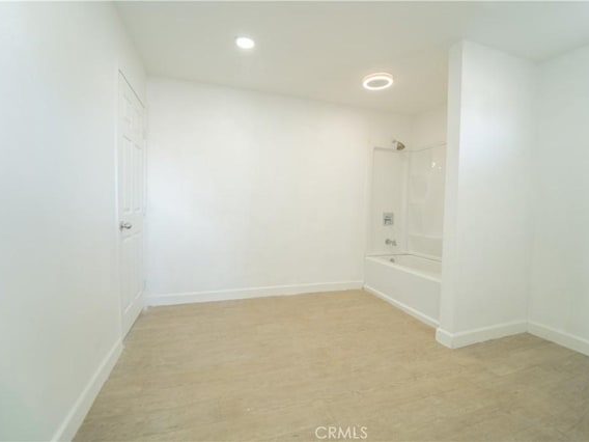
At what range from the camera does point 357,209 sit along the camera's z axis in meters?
3.71

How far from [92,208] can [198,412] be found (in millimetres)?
1283

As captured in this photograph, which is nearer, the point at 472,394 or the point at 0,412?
the point at 0,412

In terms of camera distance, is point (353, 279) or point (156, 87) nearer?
point (156, 87)

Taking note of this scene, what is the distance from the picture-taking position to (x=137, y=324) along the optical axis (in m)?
2.62

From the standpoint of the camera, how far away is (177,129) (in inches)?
120

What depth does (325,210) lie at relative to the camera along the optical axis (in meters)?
3.59

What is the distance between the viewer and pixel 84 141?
1.53 metres

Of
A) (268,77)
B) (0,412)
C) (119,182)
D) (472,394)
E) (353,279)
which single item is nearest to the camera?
(0,412)

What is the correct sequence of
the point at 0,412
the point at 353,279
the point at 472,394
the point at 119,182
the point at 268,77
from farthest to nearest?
the point at 353,279 > the point at 268,77 > the point at 119,182 > the point at 472,394 > the point at 0,412

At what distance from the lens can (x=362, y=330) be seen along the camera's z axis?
2479 mm

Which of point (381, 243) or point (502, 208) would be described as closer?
point (502, 208)

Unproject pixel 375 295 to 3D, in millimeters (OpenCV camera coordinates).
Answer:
(1039, 938, 3428)

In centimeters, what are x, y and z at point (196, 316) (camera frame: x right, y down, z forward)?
(-96, 95, 278)

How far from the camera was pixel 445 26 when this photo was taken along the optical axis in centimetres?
195

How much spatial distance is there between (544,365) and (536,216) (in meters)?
1.26

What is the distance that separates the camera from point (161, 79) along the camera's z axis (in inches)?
118

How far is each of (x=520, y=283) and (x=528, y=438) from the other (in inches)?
59.8

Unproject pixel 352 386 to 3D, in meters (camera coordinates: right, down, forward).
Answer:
(0.36, 1.03, 1.70)

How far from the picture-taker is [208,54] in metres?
2.50

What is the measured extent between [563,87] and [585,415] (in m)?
2.42

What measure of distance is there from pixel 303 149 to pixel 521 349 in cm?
291

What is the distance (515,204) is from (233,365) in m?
2.69
